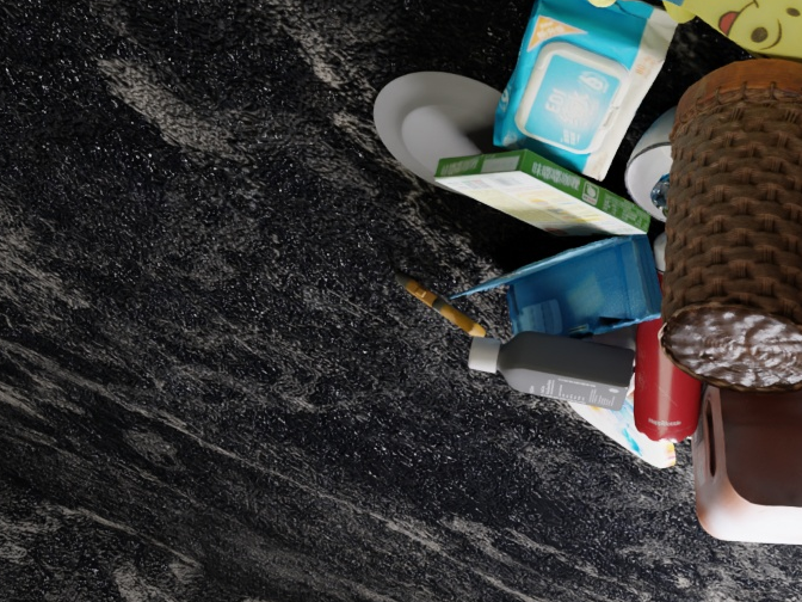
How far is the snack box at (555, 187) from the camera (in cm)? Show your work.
Edge pixels: (462, 156), (644, 234)
Actual size: about 19.0 cm
Size in the image = sqrt((644 - 462)^2 + (234 - 156)^2) = 198 px
Focal length: about 1100 px
Depth = focal length * actual size / size in the image = 1100 * 19.0 / 198 = 105.6 cm
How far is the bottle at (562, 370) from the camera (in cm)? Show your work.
Edge pixels: (469, 351), (632, 380)
Actual size: about 17.9 cm
Size in the image = sqrt((632 - 469)^2 + (380 - 351)^2) = 166 px
Depth = focal length * actual size / size in the image = 1100 * 17.9 / 166 = 118.6 cm
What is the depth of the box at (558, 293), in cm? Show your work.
Edge pixels: (455, 297), (652, 247)
Actual size: about 21.5 cm
Size in the image = sqrt((652 - 455)^2 + (297 - 247)^2) = 203 px
Depth = focal length * actual size / size in the image = 1100 * 21.5 / 203 = 116.5 cm
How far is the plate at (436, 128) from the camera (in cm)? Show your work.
Edge pixels: (373, 114), (495, 114)
Actual size: about 12.1 cm
Size in the image = 495 - 373 = 122 px
Depth = focal length * actual size / size in the image = 1100 * 12.1 / 122 = 109.1 cm
